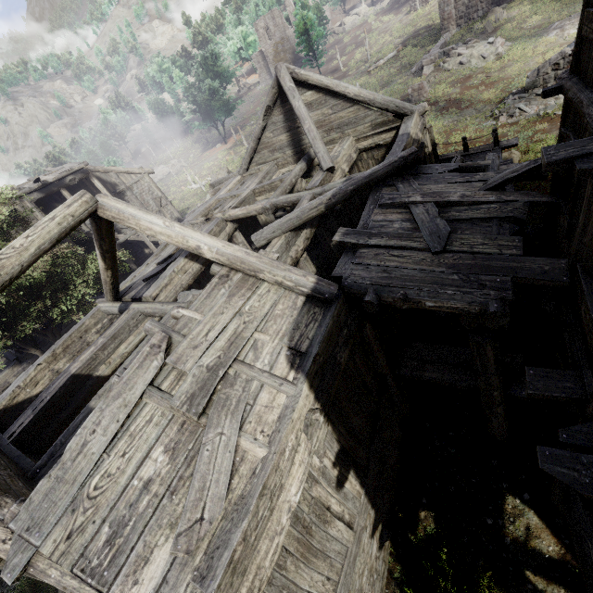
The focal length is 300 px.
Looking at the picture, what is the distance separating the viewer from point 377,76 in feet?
114

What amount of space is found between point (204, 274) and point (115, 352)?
633cm

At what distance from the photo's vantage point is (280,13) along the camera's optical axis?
66750mm

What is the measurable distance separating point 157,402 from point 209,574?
6.72ft

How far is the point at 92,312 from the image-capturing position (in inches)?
396

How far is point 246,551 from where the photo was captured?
3340 mm

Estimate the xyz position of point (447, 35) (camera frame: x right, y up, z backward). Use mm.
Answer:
(14626, 25181, -28625)

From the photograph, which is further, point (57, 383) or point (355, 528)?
point (57, 383)

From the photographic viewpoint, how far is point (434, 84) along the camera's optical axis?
928 inches

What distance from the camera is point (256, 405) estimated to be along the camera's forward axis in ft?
13.9

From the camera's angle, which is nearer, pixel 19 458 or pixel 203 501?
pixel 203 501

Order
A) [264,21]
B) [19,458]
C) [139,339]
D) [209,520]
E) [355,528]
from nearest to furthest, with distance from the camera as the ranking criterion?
1. [209,520]
2. [355,528]
3. [19,458]
4. [139,339]
5. [264,21]

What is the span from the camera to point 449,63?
23641 mm

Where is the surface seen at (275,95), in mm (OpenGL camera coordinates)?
(-842, 8098, -11969)

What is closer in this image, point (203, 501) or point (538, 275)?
point (203, 501)

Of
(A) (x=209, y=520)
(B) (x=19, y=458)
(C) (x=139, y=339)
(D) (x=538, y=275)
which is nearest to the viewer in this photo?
(A) (x=209, y=520)

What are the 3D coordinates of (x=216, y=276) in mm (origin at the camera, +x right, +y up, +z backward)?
(-1543, 383, -5707)

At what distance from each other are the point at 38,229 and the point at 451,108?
2481 centimetres

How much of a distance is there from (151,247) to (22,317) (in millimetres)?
12574

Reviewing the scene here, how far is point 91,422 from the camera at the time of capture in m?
3.85

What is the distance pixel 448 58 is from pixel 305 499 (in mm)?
31661

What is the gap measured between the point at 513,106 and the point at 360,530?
2235 cm

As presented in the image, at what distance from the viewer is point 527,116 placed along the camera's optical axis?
16141 mm
